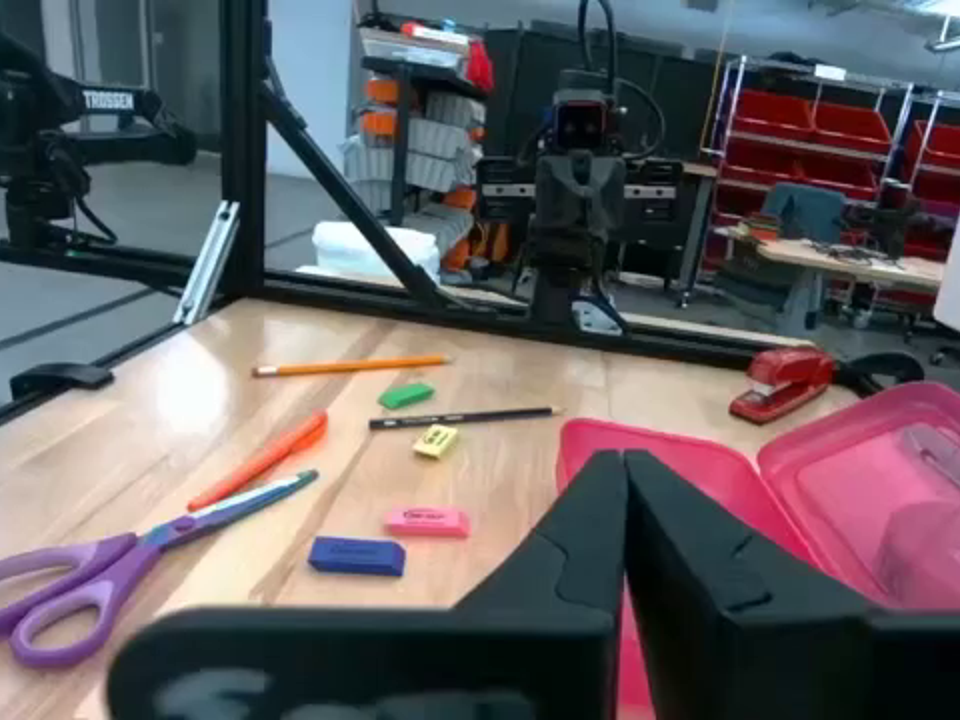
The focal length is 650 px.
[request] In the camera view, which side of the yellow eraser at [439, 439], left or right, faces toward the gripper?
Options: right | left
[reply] right
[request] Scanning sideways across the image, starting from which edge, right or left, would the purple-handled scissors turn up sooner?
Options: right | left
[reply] left
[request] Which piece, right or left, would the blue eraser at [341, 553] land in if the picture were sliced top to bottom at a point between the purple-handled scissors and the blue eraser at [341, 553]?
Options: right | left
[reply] right
